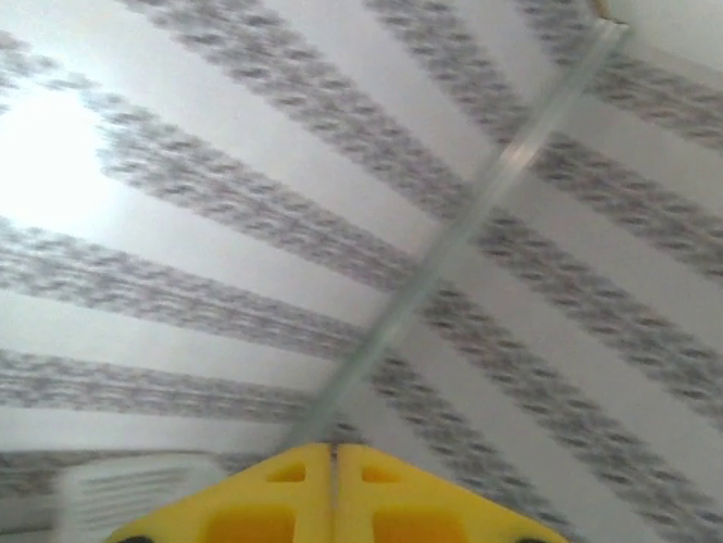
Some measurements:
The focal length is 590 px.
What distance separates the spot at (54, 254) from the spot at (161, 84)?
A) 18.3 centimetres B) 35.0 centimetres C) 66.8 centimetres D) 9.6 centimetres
A

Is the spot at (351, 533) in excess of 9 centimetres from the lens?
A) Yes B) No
B

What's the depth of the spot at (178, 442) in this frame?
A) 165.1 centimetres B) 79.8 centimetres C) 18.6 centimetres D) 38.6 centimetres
B

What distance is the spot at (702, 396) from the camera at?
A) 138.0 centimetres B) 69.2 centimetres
B

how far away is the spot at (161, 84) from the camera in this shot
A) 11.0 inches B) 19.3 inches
B

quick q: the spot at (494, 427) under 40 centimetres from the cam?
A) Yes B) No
B

